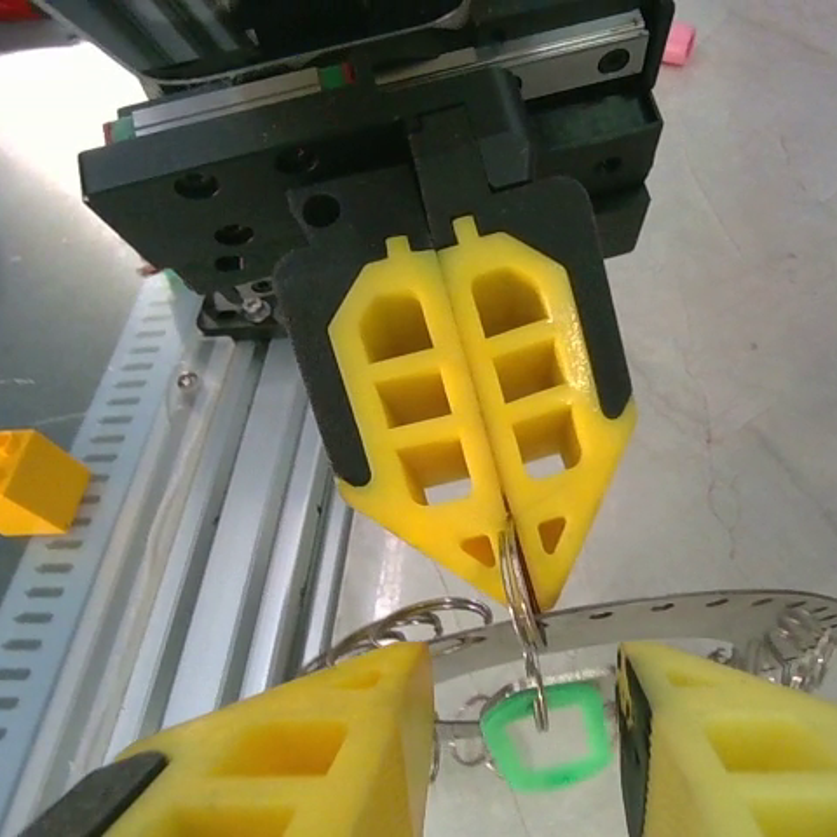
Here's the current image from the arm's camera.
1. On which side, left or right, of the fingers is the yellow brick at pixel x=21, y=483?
Left.
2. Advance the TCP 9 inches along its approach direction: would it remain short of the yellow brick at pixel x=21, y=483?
No.
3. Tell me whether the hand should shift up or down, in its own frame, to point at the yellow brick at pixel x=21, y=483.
Down.
